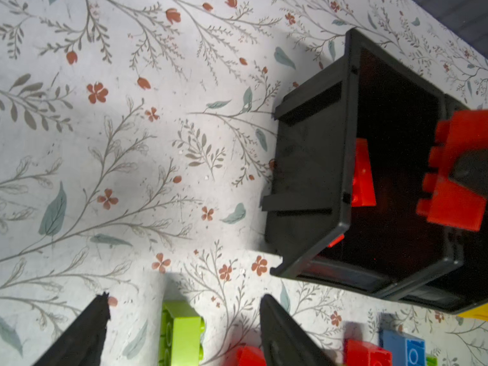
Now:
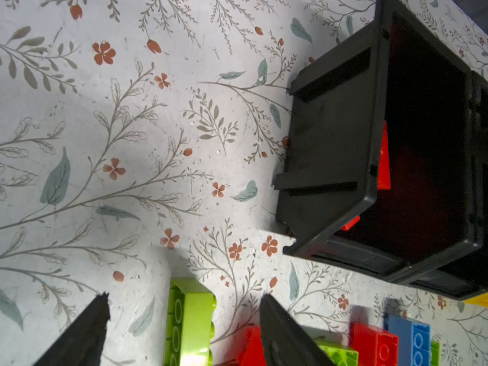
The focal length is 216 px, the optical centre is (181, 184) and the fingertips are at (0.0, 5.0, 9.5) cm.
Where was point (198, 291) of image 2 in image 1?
[187, 315]
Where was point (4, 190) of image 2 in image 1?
[6, 224]
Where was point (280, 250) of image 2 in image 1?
[269, 270]
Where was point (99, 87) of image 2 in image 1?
[93, 124]
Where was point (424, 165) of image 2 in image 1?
[405, 184]
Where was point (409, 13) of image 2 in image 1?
[378, 47]
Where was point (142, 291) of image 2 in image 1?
[134, 315]
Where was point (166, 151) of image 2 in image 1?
[156, 180]
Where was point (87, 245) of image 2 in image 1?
[82, 272]
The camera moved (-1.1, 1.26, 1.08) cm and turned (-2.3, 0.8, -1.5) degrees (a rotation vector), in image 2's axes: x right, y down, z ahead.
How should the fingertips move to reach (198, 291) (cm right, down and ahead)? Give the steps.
Match in image 1: (187, 315)
Lens distortion: small
With the camera's turn undone = (187, 315) rotated by (2.3, -0.8, 1.5) degrees = (181, 303)
Parallax in x = 181 − 198 = -17 px
Pixels from centre = 181 − 181 = 0 px
Depth = (focal length × move right − pixels from centre × move ahead) / parallax = (216 × (-1.1) − 0 × 1.08) / (-17) = (-237.6 − 0) / (-17) = -237.6 / (-17) = 14.0 cm
Right of the camera ≈ 1.1 cm
Down from the camera ≈ 6.5 cm
From the fingertips = (right, down, depth) − fingertips = (1.1, 6.5, 14.0) − (0.0, 5.0, 9.5) = (1.1, 1.5, 4.5) cm
Between the fingers? no
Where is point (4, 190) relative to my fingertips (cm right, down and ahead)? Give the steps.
Match in image 1: (6, 224)
Lens distortion: small, but non-square pixels can throw off triangulation
Depth ≈ 12.9 cm
Right of the camera = (x − centre x) × depth / focal length = (4 − 181) × 12.9 / 216 = -10.6 cm
Down from the camera = (y − centre y) × depth / focal length = (190 − 184) × 12.9 / 216 = 0.4 cm
From the fingertips = (right, down, depth) − fingertips = (-10.6, 0.4, 12.9) − (0.0, 5.0, 9.5) = (-10.6, -4.6, 3.4) cm
Between the fingers? no
